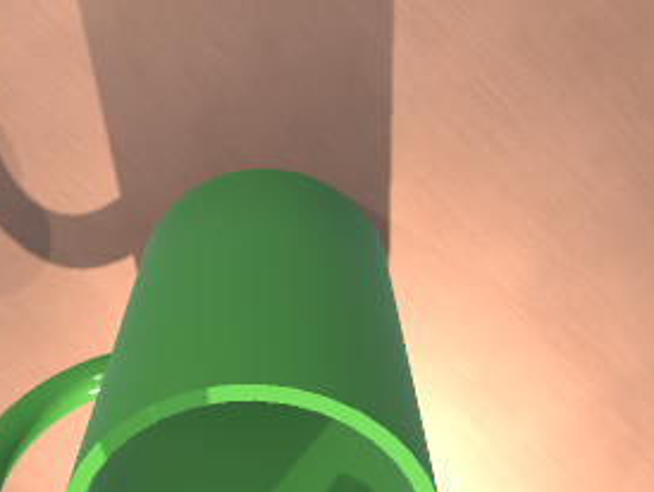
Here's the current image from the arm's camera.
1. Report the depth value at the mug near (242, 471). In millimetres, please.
approximately 237 millimetres
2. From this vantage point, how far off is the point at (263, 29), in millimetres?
approximately 236 millimetres
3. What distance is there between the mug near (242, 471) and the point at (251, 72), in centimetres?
approximately 10 centimetres
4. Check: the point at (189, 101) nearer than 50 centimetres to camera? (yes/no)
yes
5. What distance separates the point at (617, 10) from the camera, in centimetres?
approximately 24 centimetres
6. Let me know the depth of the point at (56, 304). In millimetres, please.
approximately 263 millimetres
